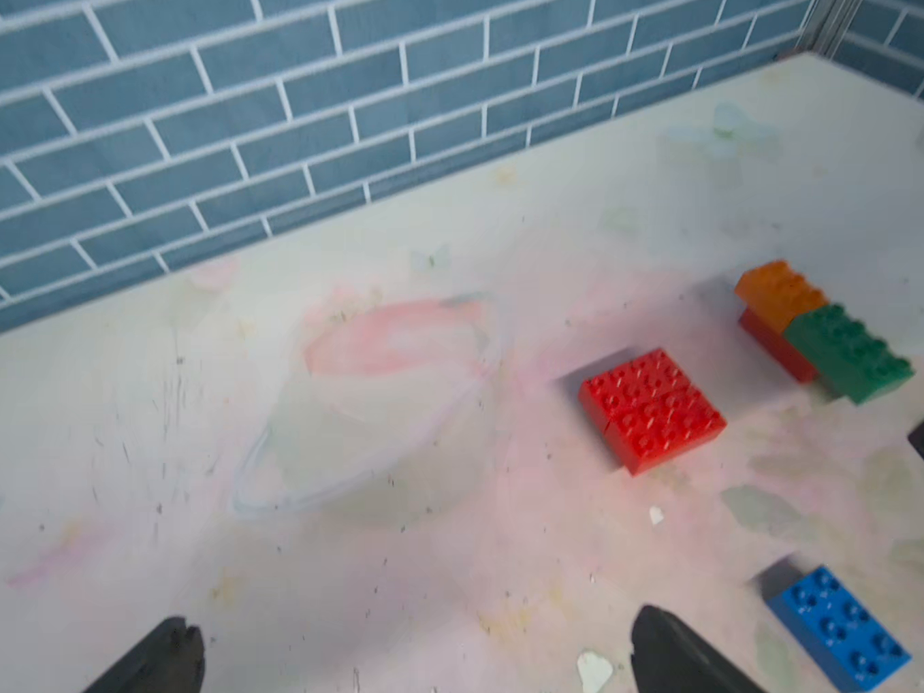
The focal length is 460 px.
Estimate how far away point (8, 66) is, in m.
0.354
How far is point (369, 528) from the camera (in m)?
0.312
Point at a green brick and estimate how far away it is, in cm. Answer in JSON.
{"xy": [850, 356], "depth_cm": 29.5}
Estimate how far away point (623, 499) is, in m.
0.303
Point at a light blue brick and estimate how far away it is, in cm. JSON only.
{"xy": [46, 50], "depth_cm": 35.5}
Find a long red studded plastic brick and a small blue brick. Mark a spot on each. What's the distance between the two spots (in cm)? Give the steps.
Long red studded plastic brick: pixel (650, 412), depth ≈ 29.9 cm
Small blue brick: pixel (854, 651), depth ≈ 22.9 cm
Gap in the image plane ≈ 12.3 cm
Depth gap = 29.9 - 22.9 = 7.0 cm
Total distance = √(gap in the image plane² + depth gap²) = √(12.3² + 7.0²) = 14.2 cm
